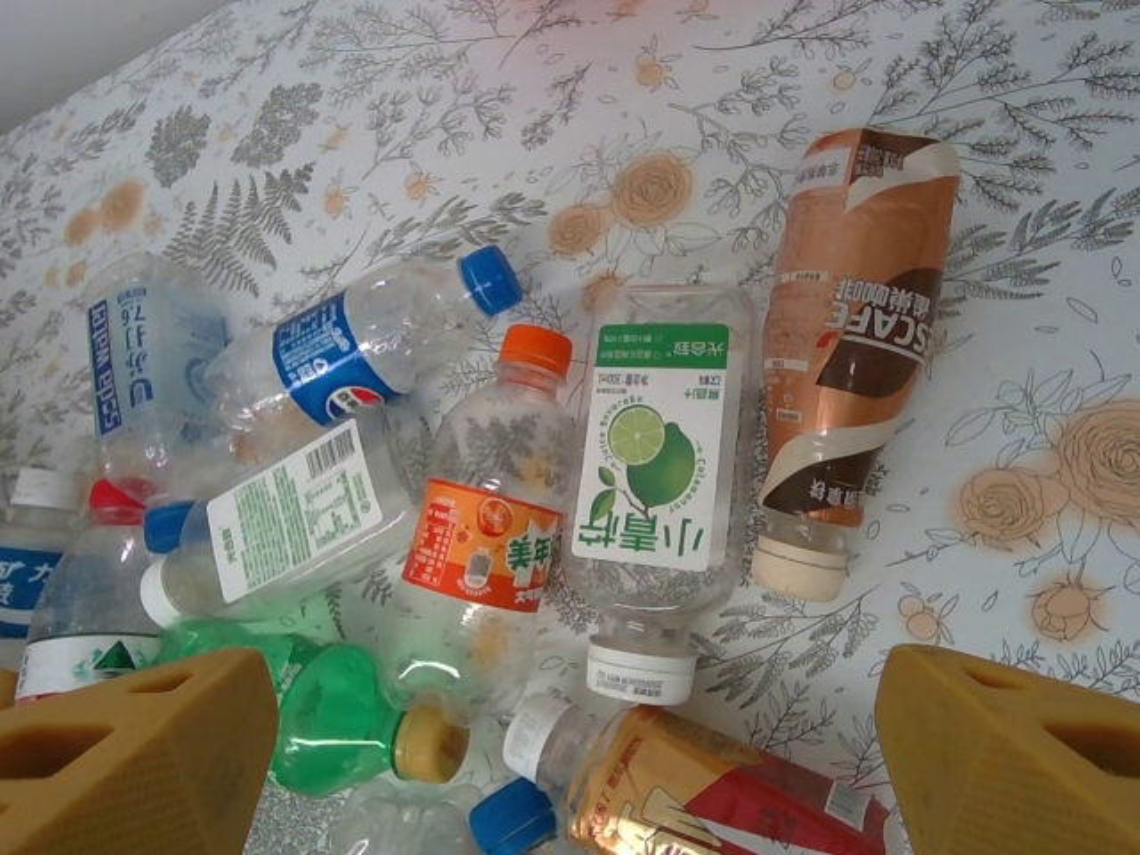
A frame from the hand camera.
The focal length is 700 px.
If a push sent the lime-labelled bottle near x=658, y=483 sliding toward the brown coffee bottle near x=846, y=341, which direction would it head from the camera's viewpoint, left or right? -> right
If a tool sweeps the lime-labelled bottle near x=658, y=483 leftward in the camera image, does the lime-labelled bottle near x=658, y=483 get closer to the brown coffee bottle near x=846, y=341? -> no
